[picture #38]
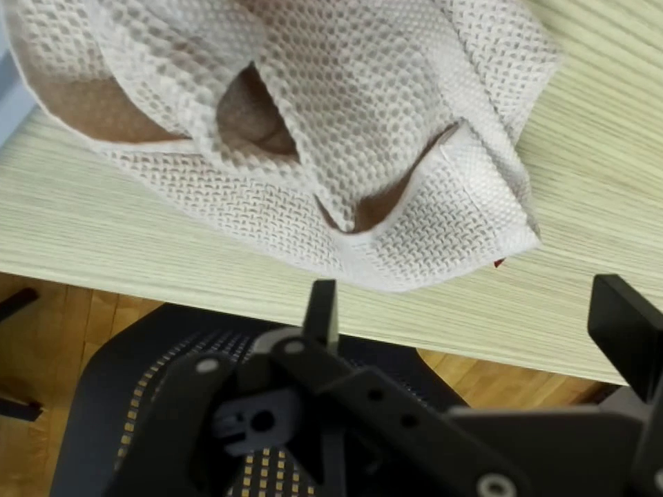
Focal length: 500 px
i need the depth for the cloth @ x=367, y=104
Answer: 20.5 cm
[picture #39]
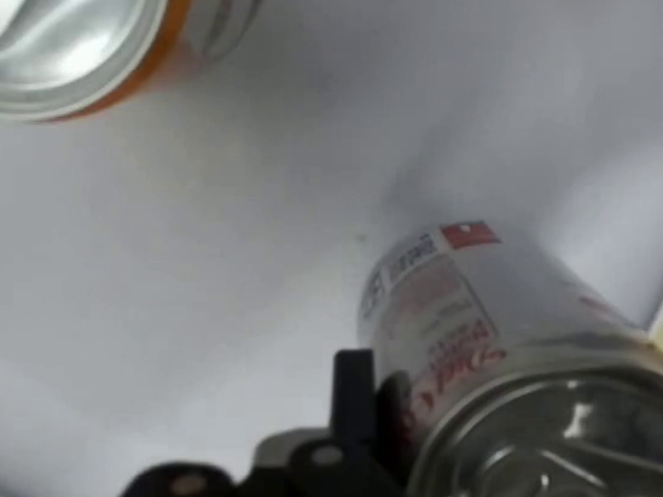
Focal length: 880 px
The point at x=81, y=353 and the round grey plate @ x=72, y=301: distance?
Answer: 1.8 cm
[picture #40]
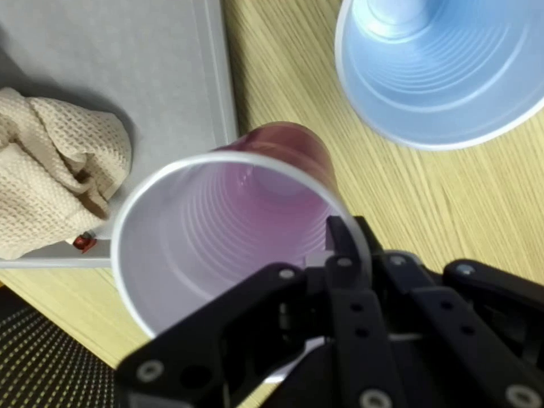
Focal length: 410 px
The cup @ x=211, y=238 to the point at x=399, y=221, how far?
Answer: 19.0 cm
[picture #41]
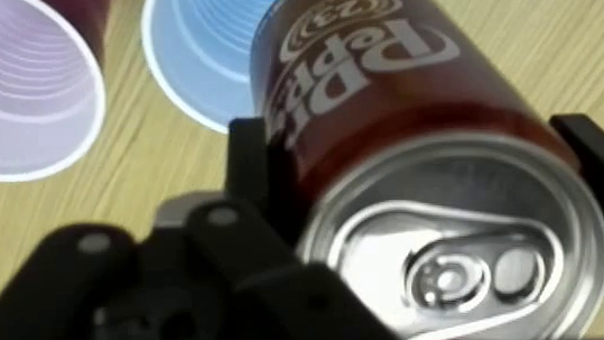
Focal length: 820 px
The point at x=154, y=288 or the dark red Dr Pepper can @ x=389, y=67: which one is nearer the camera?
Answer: the point at x=154, y=288
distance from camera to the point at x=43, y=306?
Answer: 10.1 cm
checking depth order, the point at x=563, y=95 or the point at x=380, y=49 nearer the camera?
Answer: the point at x=380, y=49
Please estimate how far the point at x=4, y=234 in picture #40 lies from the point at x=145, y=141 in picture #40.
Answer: 11.6 cm
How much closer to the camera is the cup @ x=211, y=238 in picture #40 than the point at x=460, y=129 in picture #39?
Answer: 4.3 cm
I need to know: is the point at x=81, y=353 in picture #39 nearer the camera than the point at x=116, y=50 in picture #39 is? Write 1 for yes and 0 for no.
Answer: 0
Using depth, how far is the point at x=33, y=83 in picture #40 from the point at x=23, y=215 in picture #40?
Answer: 9.4 cm
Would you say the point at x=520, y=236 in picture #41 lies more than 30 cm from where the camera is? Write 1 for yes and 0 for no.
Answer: 0
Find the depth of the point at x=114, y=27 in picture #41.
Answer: 41.7 cm
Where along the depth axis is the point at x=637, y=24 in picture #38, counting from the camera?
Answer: 22.3 cm
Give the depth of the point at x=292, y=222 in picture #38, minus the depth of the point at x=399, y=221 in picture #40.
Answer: -7.8 cm
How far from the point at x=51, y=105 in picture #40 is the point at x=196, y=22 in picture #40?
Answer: 11.2 cm
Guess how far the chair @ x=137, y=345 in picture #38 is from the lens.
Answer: 52.9 cm
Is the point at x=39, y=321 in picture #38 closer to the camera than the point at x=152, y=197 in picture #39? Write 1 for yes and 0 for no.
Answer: 0
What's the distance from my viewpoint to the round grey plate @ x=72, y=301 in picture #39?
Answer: 27.1 cm
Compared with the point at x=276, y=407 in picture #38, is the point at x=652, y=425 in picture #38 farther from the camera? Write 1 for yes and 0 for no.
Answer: 0
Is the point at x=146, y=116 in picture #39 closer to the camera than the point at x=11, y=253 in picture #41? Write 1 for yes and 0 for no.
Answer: 1
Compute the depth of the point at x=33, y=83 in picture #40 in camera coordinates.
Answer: 29.4 cm
